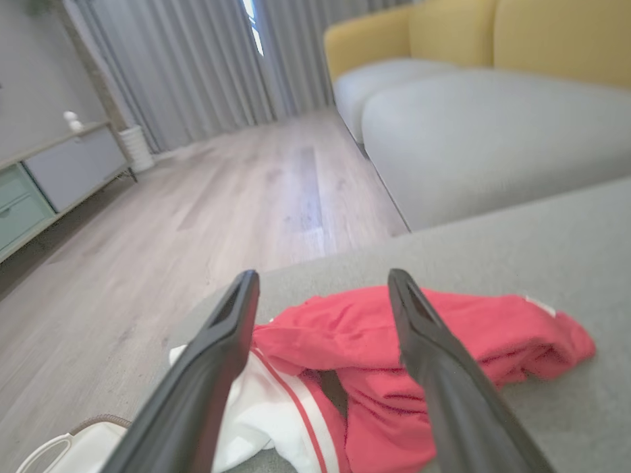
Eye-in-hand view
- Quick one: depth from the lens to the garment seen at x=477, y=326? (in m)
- 0.21 meters.
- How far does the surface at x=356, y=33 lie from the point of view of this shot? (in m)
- 2.48 meters.
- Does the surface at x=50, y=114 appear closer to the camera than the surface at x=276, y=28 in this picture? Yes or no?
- Yes.
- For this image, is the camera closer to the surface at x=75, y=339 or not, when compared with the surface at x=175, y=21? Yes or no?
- Yes.
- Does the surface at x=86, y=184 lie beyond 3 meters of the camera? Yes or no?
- No.
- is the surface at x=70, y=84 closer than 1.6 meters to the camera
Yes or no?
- No.
